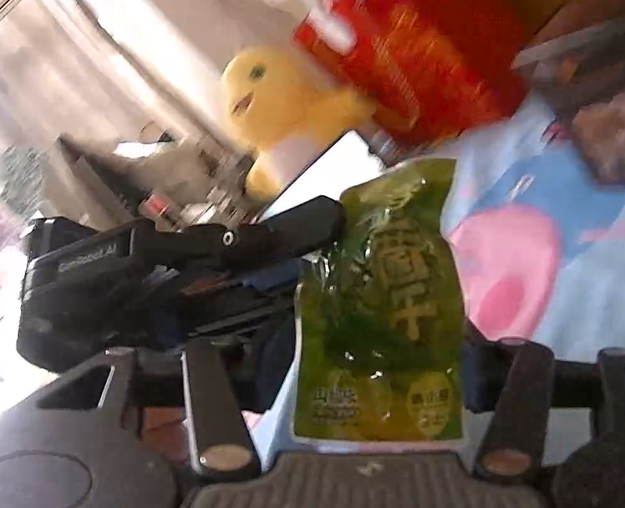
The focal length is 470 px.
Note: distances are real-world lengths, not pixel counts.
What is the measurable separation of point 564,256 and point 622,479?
0.15 meters

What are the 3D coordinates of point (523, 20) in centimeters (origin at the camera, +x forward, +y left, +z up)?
(37.5, -19.4, 21.9)

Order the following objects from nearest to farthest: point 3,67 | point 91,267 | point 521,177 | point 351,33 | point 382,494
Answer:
point 382,494 < point 91,267 < point 521,177 < point 351,33 < point 3,67

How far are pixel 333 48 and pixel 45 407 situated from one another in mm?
459

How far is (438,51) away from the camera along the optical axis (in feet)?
1.21

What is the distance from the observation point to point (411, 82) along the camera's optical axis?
42.4 centimetres

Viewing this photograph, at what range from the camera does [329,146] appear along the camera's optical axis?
49.6 centimetres

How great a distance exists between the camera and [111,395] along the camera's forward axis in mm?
75

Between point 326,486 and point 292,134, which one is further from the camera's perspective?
point 292,134

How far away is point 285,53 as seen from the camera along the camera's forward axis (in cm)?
50.7

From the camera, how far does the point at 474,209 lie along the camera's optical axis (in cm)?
27.6

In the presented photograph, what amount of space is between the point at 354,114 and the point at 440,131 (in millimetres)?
98

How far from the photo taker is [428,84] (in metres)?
0.41

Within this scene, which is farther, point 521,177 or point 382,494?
point 521,177

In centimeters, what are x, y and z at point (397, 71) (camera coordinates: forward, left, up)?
(42.4, -7.9, 17.4)

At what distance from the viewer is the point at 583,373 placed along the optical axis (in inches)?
3.07

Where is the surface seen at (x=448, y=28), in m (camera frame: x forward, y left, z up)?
(0.362, -0.113, 0.192)

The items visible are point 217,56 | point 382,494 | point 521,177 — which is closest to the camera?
point 382,494

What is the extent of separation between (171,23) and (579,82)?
30.35 inches

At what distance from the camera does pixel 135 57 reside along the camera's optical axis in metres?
1.01

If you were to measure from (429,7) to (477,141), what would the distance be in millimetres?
125

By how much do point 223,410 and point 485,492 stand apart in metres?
0.04

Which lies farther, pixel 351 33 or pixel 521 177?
pixel 351 33
